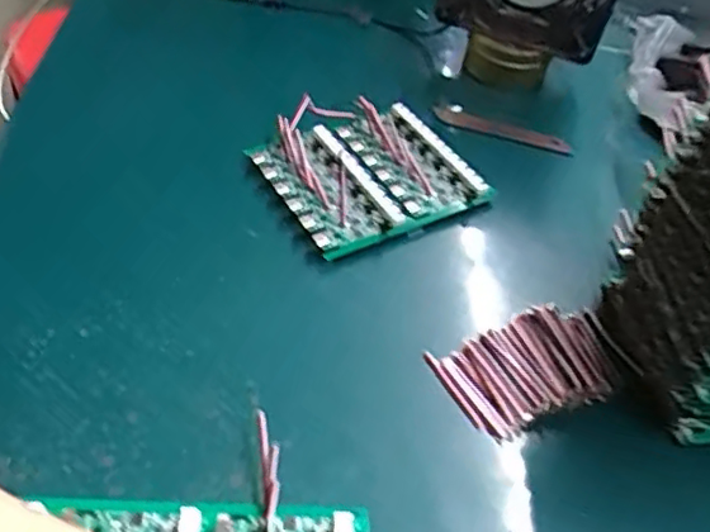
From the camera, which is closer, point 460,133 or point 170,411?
point 170,411

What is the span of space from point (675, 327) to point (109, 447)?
26.2 cm

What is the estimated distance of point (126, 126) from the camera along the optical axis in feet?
2.31

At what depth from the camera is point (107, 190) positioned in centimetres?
71.1

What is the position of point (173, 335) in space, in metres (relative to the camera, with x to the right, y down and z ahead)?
(-0.094, 0.036, 0.360)

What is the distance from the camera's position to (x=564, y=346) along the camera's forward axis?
35.7cm

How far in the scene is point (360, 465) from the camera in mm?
323

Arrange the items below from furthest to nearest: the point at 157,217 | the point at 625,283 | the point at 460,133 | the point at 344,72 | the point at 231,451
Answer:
the point at 157,217
the point at 344,72
the point at 460,133
the point at 625,283
the point at 231,451

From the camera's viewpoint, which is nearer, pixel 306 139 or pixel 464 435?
pixel 464 435

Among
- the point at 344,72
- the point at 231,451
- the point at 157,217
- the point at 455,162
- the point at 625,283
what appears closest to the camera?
the point at 231,451

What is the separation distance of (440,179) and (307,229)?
95 millimetres

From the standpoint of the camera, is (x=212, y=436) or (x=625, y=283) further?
(x=625, y=283)

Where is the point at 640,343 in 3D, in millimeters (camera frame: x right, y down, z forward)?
(145, 40, 366)

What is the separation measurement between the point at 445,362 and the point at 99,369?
17.2 cm

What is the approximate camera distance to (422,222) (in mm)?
420

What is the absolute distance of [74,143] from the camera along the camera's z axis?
69.9cm

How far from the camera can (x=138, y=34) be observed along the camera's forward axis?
67.3cm

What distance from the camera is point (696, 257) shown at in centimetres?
31.0

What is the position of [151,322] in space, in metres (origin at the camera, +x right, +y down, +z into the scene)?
(-0.106, 0.029, 0.363)

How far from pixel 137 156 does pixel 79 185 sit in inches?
2.68

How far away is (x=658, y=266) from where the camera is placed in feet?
1.14

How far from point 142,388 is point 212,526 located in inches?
3.07

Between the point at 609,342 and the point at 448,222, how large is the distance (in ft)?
0.38
